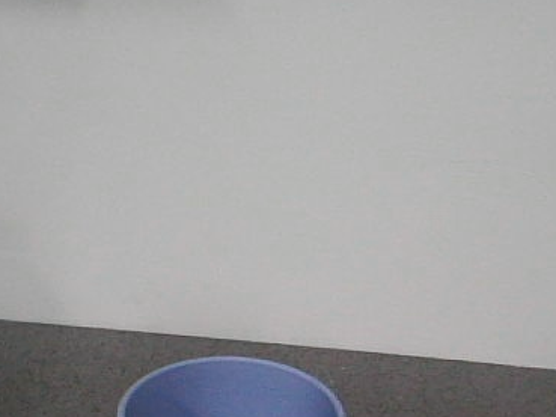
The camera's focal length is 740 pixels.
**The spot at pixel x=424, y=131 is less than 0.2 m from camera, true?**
No

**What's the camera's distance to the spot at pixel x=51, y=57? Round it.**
Close to 0.52 m.

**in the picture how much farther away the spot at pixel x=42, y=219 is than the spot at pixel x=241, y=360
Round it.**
Estimated 0.24 m.

